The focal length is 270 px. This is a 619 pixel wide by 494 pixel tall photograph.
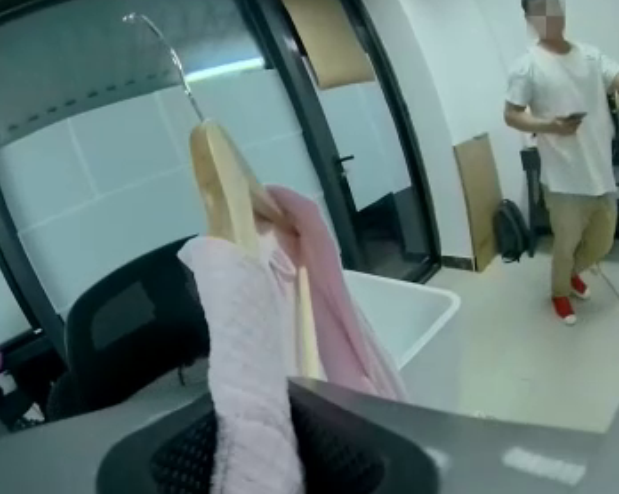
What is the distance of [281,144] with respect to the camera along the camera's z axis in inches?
56.34

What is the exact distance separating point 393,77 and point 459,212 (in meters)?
1.123

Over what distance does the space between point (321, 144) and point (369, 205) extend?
1.741 feet

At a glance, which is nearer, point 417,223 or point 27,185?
point 27,185

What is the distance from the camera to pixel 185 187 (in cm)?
116.1

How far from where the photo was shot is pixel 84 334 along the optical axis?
25.1 cm

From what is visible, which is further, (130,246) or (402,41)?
(402,41)

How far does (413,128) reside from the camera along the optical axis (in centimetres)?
193.8

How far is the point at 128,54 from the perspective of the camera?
951 millimetres

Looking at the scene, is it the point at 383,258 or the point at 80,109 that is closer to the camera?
the point at 80,109

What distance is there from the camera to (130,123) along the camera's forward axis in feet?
3.251

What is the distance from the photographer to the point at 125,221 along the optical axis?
1.016 meters

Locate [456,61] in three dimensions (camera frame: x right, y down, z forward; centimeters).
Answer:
(123.1, -147.8, 183.9)

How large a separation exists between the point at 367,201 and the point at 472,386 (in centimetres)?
123.7

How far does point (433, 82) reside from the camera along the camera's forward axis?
1664 mm

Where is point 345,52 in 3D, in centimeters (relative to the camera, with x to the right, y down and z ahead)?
(28.9, -132.8, 162.4)

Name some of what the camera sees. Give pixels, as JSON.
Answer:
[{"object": "white shirt", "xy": [562, 144]}, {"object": "hanger", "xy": [223, 183]}]

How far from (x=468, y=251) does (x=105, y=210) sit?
2.420 meters
